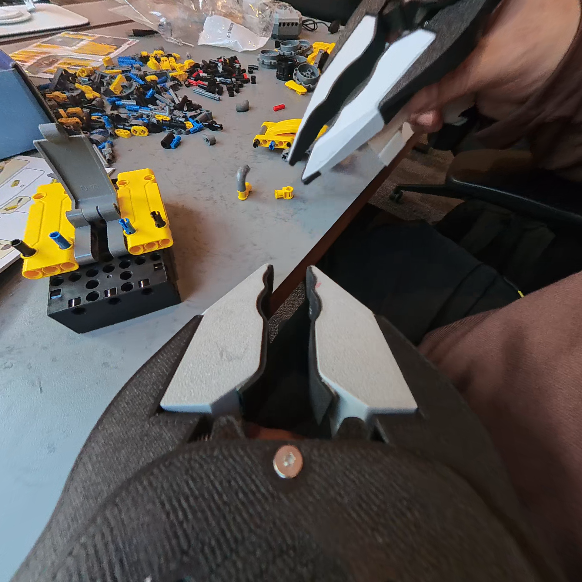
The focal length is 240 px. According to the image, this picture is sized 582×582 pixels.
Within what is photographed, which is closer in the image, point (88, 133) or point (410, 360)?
point (410, 360)

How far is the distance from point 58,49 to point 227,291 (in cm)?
52.1

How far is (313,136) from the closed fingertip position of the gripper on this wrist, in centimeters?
11.8

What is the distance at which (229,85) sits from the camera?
0.324m

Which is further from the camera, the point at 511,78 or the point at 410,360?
the point at 511,78

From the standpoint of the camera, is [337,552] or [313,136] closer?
[337,552]

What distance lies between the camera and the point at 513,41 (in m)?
0.143

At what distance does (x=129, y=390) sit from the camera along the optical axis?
0.221 ft

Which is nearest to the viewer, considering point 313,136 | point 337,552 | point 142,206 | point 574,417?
point 337,552

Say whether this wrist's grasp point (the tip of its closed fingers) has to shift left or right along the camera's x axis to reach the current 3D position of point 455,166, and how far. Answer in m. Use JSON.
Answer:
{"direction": "right", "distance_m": 0.184}

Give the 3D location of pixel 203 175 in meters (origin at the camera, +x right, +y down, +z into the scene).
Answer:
(-0.081, -0.106, 0.226)

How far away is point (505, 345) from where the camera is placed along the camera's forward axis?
5.65 inches

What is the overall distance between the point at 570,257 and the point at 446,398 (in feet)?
1.153

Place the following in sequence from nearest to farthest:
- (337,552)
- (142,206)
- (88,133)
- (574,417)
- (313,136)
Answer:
(337,552) → (574,417) → (142,206) → (313,136) → (88,133)

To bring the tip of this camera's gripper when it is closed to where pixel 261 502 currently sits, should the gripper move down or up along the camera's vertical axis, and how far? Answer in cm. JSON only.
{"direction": "down", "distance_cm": 5.3}

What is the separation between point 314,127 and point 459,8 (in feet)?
0.313

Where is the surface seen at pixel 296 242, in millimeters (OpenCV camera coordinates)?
(5, -37, 189)

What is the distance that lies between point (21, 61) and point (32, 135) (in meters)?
0.250

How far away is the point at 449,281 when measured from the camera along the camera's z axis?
0.928ft

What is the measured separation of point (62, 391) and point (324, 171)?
206 mm

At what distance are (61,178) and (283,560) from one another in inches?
7.68

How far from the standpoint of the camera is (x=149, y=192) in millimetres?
159

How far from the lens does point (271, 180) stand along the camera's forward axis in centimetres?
22.9

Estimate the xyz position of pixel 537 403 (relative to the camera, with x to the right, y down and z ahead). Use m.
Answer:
(0.110, 0.050, 0.109)

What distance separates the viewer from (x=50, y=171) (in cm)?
21.2

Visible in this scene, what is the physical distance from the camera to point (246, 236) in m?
0.189

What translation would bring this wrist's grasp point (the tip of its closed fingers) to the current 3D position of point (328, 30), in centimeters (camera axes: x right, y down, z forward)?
(7.9, -54.0, 36.9)
